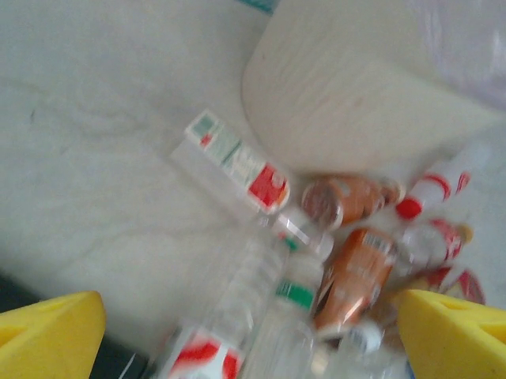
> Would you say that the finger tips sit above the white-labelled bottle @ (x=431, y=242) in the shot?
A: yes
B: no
B: no
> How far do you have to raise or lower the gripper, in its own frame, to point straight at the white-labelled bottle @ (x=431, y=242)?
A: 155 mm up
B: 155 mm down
B: 155 mm down
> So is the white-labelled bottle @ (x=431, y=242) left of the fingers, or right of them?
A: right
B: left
A: right
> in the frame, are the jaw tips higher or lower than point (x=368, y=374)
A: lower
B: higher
B: higher
